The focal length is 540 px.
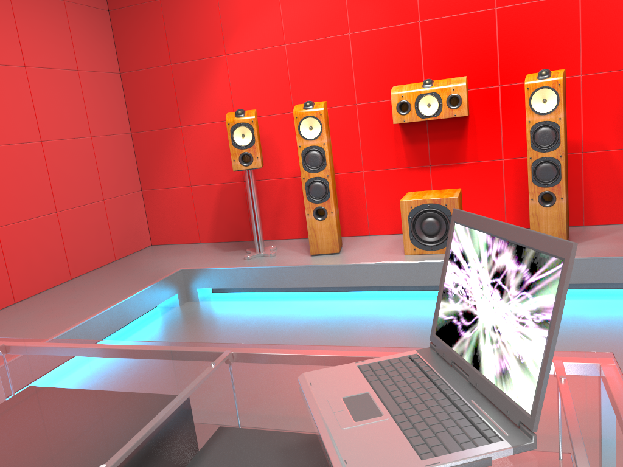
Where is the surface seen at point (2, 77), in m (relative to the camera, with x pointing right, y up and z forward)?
(-1.98, 1.00, 3.45)

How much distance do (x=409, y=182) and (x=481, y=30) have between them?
1.13 m

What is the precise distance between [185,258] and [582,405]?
11.9 ft

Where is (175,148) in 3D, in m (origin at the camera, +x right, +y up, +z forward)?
(-1.15, 0.72, 4.54)

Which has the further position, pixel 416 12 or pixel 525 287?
pixel 416 12

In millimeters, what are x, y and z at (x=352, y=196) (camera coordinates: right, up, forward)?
(317, 284, 4158)

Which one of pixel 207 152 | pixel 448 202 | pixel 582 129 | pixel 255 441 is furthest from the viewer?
pixel 207 152

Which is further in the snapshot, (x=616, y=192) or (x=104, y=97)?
(x=104, y=97)

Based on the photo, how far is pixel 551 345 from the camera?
708 mm

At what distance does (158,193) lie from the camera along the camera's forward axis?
4.70m

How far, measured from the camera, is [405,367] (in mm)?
981

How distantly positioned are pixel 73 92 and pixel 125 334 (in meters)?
1.90

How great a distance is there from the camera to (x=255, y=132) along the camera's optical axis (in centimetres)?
373

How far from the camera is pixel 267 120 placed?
4.23 metres

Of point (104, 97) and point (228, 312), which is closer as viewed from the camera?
point (228, 312)

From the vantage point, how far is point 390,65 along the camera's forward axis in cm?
385

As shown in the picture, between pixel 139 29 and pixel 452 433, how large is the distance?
442cm

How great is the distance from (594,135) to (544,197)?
561 mm

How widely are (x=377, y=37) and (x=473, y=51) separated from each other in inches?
26.3

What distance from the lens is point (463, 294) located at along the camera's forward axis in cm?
95

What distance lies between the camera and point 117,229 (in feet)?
14.5

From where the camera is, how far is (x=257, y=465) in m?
0.78

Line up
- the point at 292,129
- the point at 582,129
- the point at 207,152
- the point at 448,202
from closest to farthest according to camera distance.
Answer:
the point at 448,202
the point at 582,129
the point at 292,129
the point at 207,152
